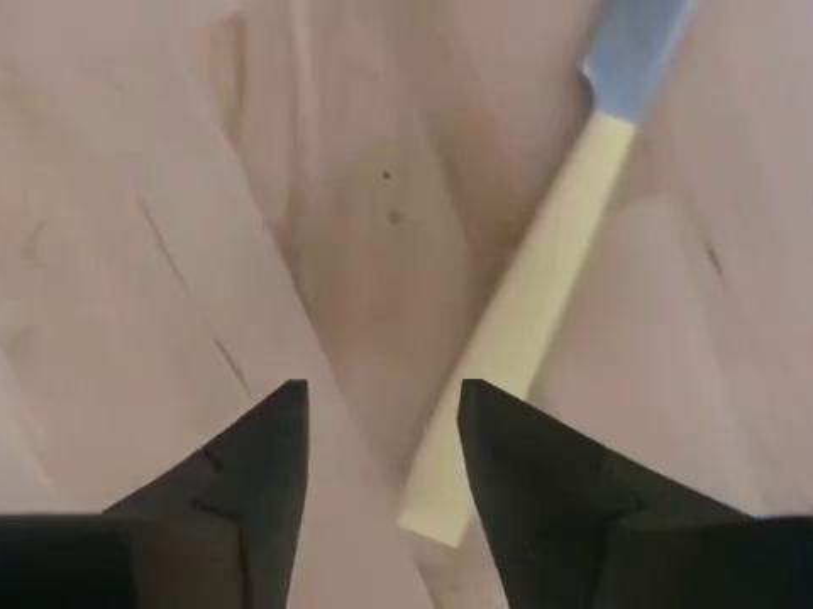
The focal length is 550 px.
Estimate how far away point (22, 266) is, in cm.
15.7
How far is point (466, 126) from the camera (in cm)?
13.1
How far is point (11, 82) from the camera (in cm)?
14.5
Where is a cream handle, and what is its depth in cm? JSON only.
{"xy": [534, 308], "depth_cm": 13.8}
